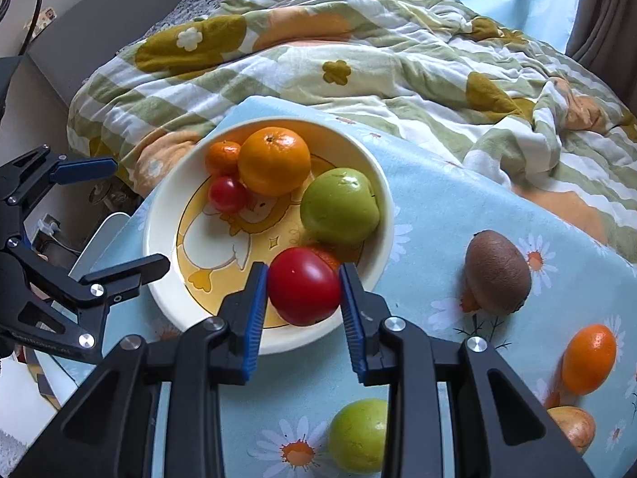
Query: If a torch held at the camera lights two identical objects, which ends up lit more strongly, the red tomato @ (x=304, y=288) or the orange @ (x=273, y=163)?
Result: the red tomato
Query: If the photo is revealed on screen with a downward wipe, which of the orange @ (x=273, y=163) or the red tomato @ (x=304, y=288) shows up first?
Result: the orange
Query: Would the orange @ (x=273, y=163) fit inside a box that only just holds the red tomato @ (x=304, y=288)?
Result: no
